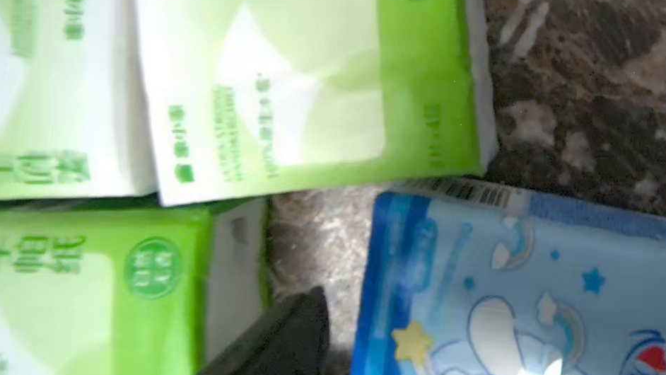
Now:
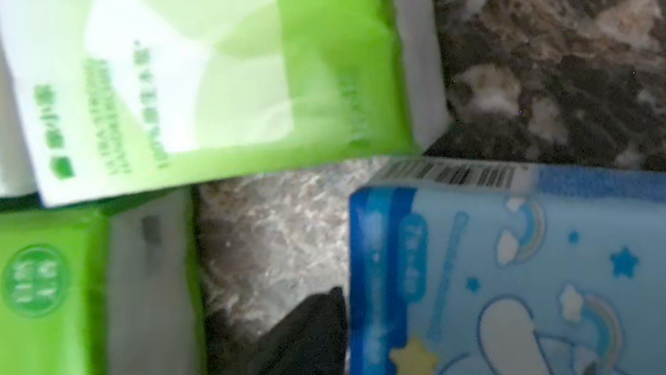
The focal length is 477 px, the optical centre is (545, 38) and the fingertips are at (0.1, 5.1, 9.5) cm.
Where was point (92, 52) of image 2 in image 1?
[221, 80]
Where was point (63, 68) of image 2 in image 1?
[195, 92]
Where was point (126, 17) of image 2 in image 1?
[252, 53]
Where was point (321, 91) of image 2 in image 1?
[409, 121]
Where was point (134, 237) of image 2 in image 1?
[228, 235]
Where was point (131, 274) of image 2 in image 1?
[224, 267]
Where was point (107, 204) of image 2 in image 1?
[214, 205]
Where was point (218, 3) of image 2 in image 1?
[329, 45]
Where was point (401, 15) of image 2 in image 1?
[473, 62]
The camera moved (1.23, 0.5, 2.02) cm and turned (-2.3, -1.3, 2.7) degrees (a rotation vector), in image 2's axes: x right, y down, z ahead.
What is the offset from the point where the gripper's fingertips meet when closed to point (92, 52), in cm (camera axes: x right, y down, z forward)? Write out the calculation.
Match in image 1: (221, 80)
Lens distortion: small
With the camera's turn undone = (221, 80) rotated by (2.3, 1.3, -2.7) degrees = (239, 75)
Parallax in x = 239 - 92 = 147 px
Pixels from centre = 239 - 545 = -306 px
Depth = (focal length * move right - pixels from centre * move ahead) / parallax = (477 * 1.23 - (-306) * 2.02) / 147 = (586.71 - (-618.12)) / 147 = 1204.83 / 147 = 8.2 cm
Right of the camera = (x - centre x) * depth / focal length = (92 - 545) * 8.2 / 477 = -7.8 cm
Down from the camera = (y - centre y) * depth / focal length = (52 - 38) * 8.2 / 477 = 0.2 cm
Offset = (right, down, depth) - fingertips = (-7.8, 0.2, 8.2) - (0.1, 5.1, 9.5) = (-7.9, -4.9, -1.3) cm
Between the fingers? no
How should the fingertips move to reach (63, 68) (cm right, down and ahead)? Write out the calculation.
Match in image 1: (195, 92)
Lens distortion: small
With the camera's turn undone = (195, 92) rotated by (2.3, 1.3, -2.7) degrees = (215, 88)
Parallax in x = 215 - 63 = 152 px
Pixels from centre = 215 - 545 = -330 px
Depth = (focal length * move right - pixels from centre * move ahead) / parallax = (477 * 1.23 - (-330) * 2.02) / 152 = (586.71 - (-666.6)) / 152 = 1253.31 / 152 = 8.2 cm
Right of the camera = (x - centre x) * depth / focal length = (63 - 545) * 8.2 / 477 = -8.3 cm
Down from the camera = (y - centre y) * depth / focal length = (68 - 38) * 8.2 / 477 = 0.5 cm
Offset = (right, down, depth) - fingertips = (-8.3, 0.5, 8.2) - (0.1, 5.1, 9.5) = (-8.4, -4.6, -1.3) cm
Between the fingers? no
